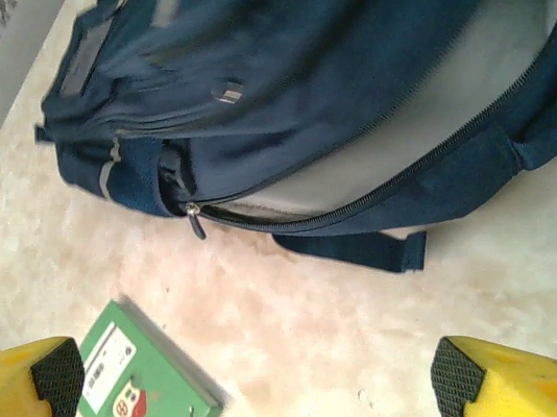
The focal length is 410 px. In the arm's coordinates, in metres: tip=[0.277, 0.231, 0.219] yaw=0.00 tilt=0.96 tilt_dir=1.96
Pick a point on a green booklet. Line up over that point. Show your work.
Green booklet: pixel (142, 391)
Where the gripper would land: (411, 372)
Offset right in the picture ≈ -0.208 m
Offset up in the picture ≈ -0.012 m
Picture right, in the arm's axes = (cos(yaw), sin(yaw)) = (cos(0.00), sin(0.00)) = (1.000, 0.000)
Picture up, in the arm's axes = (-sin(yaw), cos(yaw)) = (0.000, 1.000)
Move = offset right × picture right + offset up × picture up = -0.208 × (1.000, 0.000) + (-0.012) × (0.000, 1.000) = (-0.208, -0.012) m
Target = tip + move = (0.277, 0.231) + (-0.208, -0.012) = (0.069, 0.219) m
Length of the move = √((-0.208)² + (-0.012)²) = 0.208 m
Lined up already (within 0.02 m)? 0.208 ≥ 0.02, so no
